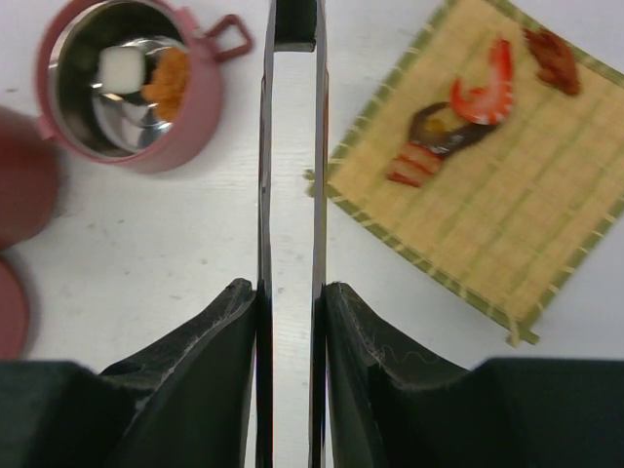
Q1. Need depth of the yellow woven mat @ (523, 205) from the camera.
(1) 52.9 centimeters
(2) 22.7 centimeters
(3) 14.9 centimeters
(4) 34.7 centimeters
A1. (4) 34.7 centimeters

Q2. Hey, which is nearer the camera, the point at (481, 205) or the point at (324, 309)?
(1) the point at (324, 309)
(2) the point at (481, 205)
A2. (1) the point at (324, 309)

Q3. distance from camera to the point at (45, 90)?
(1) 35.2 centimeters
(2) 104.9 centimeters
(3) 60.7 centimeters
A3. (1) 35.2 centimeters

